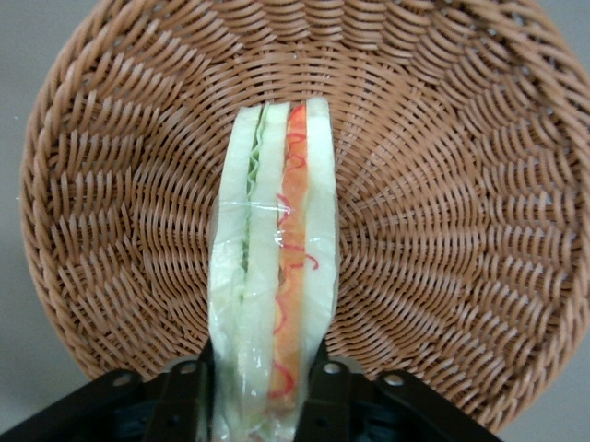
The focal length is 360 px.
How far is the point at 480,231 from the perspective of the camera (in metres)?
0.212

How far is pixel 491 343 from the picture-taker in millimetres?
205

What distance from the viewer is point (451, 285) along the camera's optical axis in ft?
0.718

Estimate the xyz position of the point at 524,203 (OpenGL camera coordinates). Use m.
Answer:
(0.119, 0.012, -0.187)

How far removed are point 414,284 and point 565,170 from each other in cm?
9.7

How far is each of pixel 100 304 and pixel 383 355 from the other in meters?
0.183

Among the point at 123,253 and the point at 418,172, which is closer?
the point at 418,172

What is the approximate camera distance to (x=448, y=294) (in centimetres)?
21.9

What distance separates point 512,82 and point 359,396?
5.78 inches

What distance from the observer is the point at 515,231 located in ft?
0.641

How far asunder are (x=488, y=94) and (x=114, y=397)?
0.643 feet

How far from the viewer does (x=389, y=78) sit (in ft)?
0.628

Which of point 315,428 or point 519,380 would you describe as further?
point 519,380

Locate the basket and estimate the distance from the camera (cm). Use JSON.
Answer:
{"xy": [461, 212], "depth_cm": 20.5}

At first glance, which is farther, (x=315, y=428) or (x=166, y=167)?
(x=166, y=167)

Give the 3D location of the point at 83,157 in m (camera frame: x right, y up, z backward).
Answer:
(-0.114, 0.036, -0.189)

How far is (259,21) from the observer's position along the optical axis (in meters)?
0.177

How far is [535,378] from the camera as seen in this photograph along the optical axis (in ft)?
0.597
